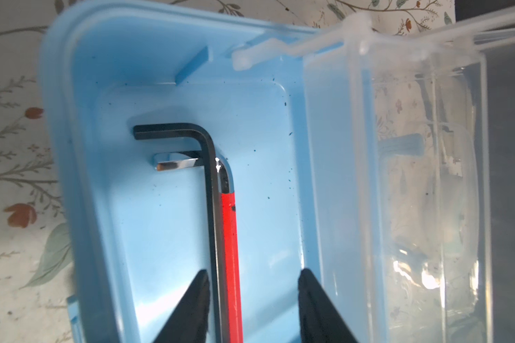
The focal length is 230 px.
The vertical direction in the picture that takes the red key at (231, 229) to the black key at (172, 131) is up.
To line up with the gripper, the box at (154, 229) should be shifted sideways, as seen in the image, to the right.
the location of the black key at (172, 131) relative to the box at (154, 229), in camera left/right, up/down, forward/back: 0.013 meters right, 0.055 meters up and 0.006 meters back
